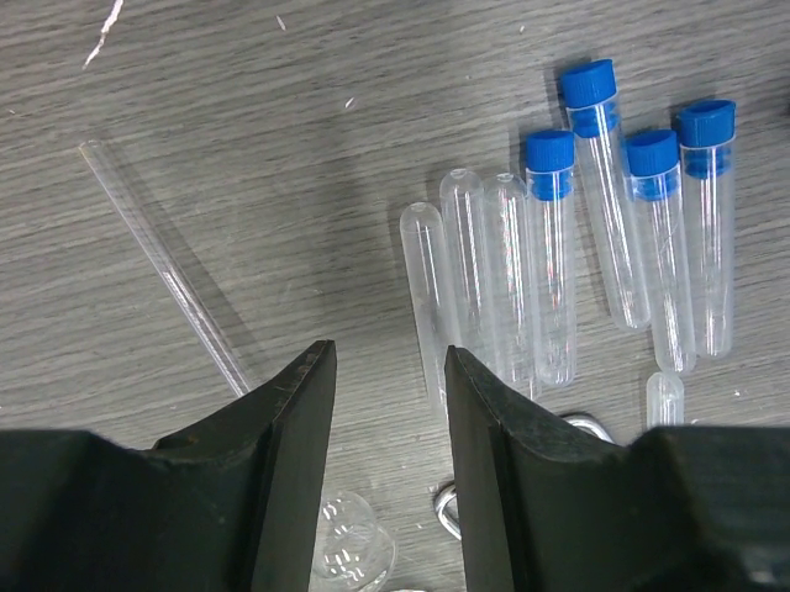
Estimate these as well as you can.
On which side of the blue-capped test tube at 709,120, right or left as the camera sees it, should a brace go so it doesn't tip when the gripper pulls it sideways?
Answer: Left.
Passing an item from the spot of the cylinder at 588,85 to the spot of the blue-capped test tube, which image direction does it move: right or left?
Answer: Right.
